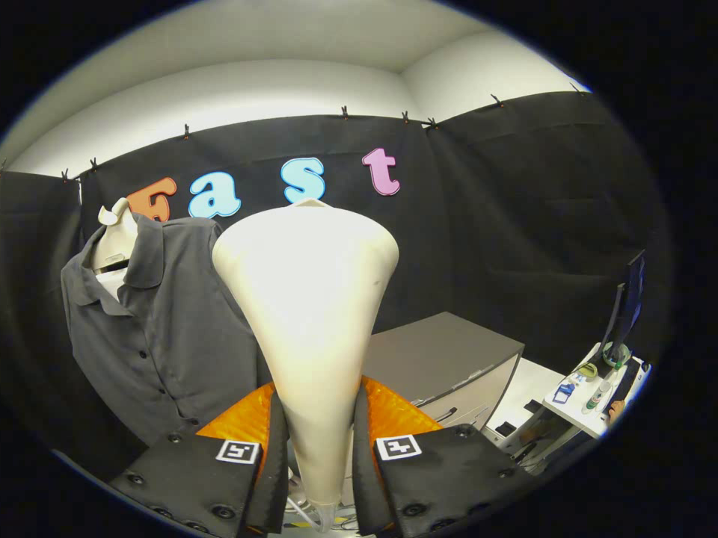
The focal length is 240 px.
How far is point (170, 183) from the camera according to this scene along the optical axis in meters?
0.771

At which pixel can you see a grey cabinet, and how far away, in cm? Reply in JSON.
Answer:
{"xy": [446, 359], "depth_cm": 46.7}

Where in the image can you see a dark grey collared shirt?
(162, 329)

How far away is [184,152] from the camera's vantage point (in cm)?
78.4

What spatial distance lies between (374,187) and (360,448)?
1.205 meters

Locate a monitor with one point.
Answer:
(627, 306)

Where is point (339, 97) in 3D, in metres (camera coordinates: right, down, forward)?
(-0.051, -1.178, 1.116)

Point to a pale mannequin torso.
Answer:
(116, 237)

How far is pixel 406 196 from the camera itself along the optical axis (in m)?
1.207

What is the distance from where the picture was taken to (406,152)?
3.947ft

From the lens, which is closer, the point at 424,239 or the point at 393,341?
the point at 393,341

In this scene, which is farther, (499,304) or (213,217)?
(499,304)

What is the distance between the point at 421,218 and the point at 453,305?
582 millimetres

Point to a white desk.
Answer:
(575, 415)

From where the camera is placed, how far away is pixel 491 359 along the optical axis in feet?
1.407

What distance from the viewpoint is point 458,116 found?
3.514 ft

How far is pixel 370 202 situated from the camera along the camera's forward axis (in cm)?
114.4

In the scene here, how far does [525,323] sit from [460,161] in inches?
40.34

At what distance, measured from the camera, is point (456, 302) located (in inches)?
51.64

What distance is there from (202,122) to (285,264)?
1335 mm

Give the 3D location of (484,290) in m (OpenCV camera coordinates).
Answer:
(0.673, 0.120, 1.182)
